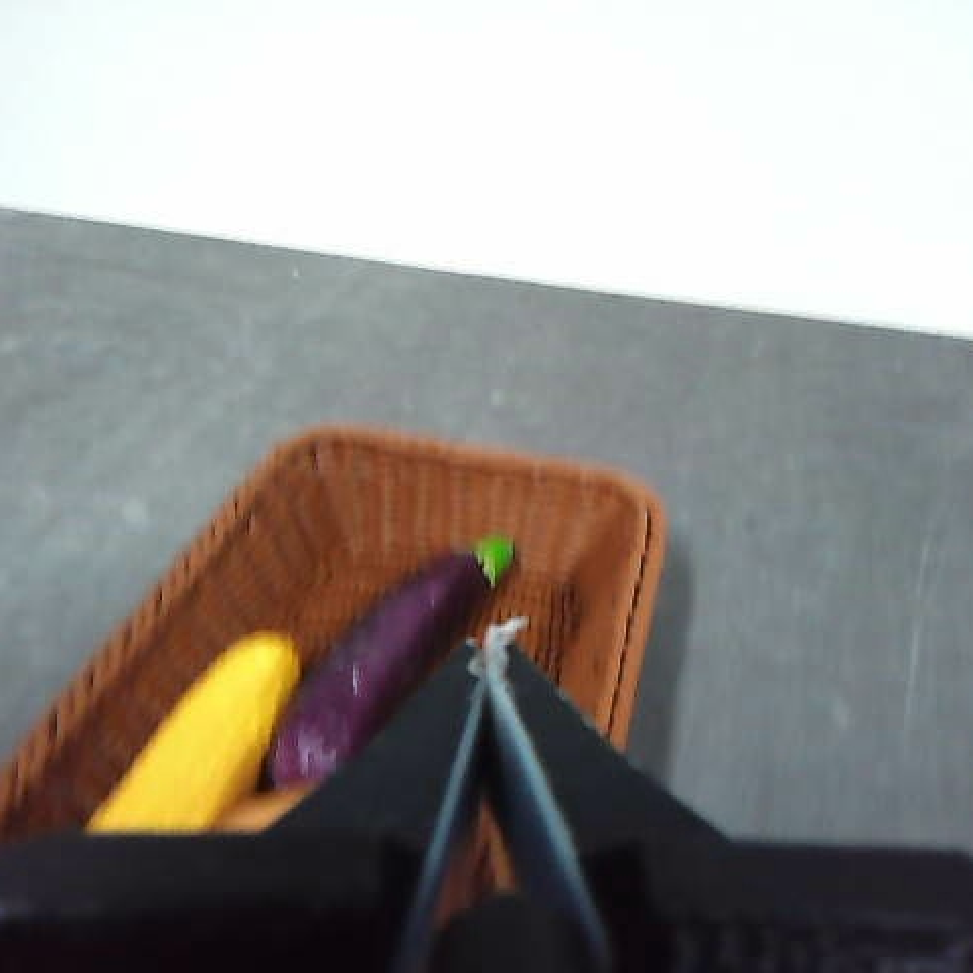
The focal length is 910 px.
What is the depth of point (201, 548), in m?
0.386
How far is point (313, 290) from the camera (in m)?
0.720
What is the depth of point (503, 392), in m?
0.612
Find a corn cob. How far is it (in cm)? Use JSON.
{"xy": [203, 736], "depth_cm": 32.1}
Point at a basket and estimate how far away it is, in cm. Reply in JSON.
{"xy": [343, 489], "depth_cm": 45.8}
